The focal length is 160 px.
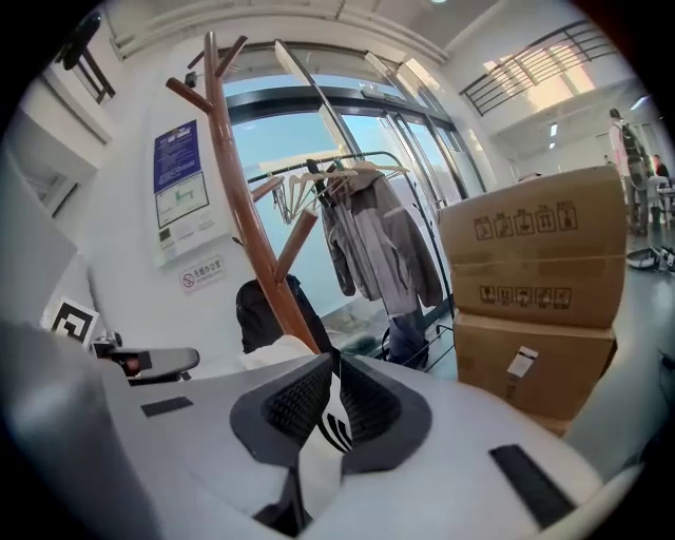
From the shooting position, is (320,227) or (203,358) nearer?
(203,358)

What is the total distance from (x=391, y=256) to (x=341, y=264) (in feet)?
1.083

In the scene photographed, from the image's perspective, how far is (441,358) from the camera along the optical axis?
101.5 cm

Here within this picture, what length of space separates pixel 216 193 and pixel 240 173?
2.282 feet

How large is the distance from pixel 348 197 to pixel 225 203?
60.1 cm

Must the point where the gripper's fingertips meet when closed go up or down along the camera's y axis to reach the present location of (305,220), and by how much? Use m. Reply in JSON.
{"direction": "up", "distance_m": 0.104}

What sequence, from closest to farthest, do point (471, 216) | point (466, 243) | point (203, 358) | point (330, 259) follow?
point (471, 216) < point (466, 243) < point (203, 358) < point (330, 259)

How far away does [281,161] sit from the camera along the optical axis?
1.068 metres

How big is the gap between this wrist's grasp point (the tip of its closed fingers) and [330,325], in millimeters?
1631

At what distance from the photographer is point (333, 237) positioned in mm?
911

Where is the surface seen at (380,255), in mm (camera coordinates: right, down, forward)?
(211, -90, 785)

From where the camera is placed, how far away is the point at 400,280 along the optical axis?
30.21 inches

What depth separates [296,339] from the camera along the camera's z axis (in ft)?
0.637

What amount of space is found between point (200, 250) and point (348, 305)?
1006 mm

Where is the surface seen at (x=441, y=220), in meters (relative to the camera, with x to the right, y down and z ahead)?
(0.225, -0.115, 0.303)

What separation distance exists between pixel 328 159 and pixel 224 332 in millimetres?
1041

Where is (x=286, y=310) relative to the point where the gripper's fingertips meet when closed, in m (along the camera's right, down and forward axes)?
(-0.059, -0.006, 0.087)

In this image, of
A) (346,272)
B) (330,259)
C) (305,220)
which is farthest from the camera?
(330,259)

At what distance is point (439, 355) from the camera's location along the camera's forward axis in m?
1.061

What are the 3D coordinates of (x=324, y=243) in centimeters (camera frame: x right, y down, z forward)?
(-9.8, -21.0, 108.1)

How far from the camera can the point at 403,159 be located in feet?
4.854

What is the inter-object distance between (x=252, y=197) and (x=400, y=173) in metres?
0.814

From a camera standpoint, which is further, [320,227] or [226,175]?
[320,227]

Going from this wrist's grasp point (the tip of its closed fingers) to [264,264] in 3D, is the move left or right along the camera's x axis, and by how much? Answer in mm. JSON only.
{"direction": "left", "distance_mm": 84}

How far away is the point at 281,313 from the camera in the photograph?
194 mm

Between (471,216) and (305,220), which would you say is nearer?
(305,220)

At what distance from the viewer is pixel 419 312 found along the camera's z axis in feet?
4.606
